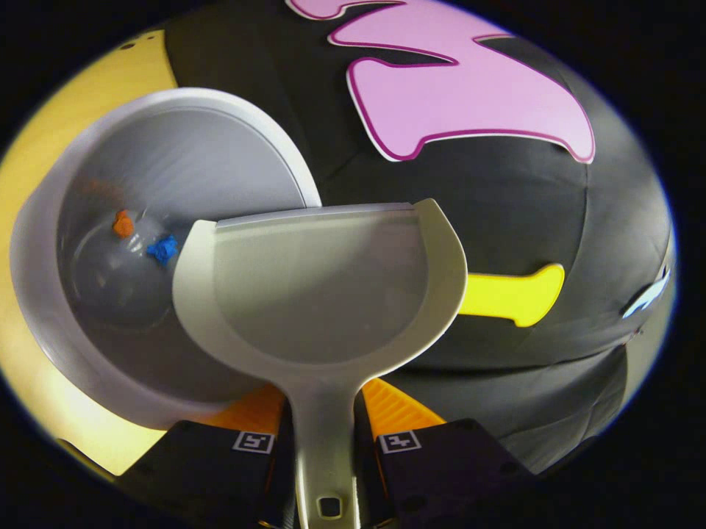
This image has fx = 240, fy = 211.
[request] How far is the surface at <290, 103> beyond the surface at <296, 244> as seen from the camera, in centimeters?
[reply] Close to 11.9 cm.
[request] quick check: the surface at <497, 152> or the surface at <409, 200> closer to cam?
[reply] Closer: the surface at <497, 152>
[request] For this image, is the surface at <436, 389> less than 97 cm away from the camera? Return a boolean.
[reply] True
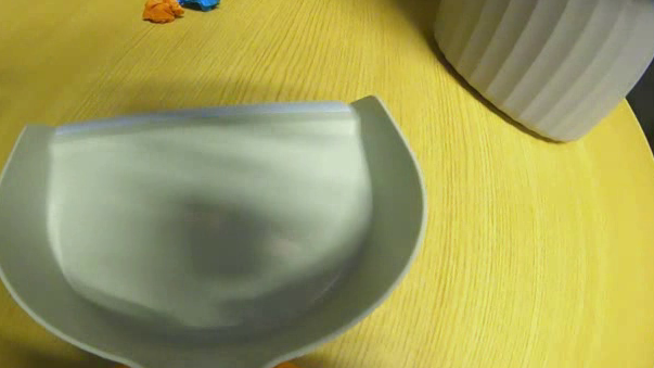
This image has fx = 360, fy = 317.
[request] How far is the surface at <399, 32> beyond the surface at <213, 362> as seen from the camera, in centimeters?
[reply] Close to 19.2 cm.
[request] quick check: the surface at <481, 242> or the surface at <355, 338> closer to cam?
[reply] Closer: the surface at <355, 338>
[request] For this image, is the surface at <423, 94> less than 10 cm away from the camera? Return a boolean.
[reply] False
